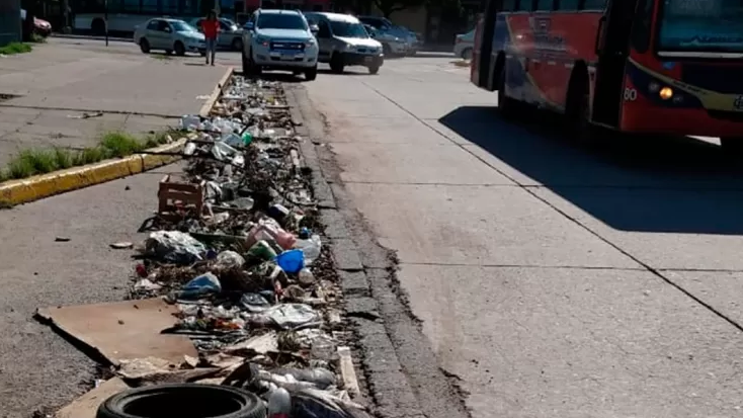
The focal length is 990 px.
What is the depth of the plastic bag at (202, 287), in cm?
588.3
